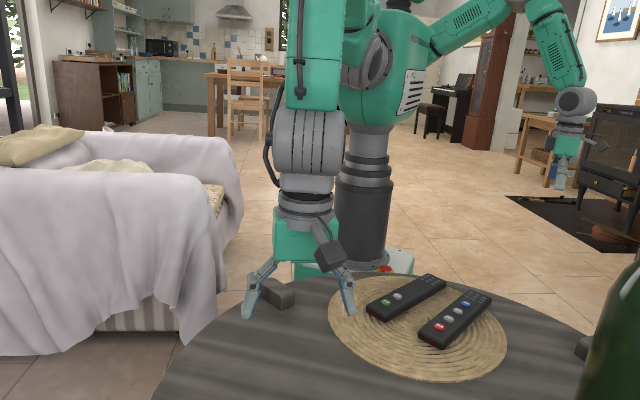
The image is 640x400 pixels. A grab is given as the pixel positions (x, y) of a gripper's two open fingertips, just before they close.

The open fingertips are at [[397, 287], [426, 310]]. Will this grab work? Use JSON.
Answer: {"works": true}

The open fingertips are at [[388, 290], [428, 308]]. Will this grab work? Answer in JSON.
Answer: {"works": true}

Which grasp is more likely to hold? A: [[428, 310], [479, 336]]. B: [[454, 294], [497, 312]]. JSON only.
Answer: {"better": "A", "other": "off_balance"}

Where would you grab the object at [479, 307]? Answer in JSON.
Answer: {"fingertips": [[438, 308], [482, 328]]}

